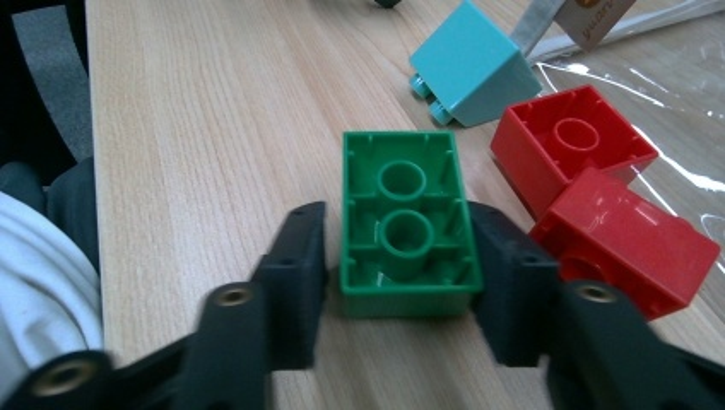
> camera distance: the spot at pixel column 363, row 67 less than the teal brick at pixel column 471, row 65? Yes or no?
No.
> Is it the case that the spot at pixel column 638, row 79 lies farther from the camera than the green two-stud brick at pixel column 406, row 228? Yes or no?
Yes.
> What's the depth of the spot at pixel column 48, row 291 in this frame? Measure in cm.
15 centimeters or so.
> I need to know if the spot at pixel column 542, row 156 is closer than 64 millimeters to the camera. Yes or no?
No.
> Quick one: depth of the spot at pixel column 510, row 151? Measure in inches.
Roughly 5 inches.
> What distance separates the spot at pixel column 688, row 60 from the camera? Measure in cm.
Approximately 16 centimeters.
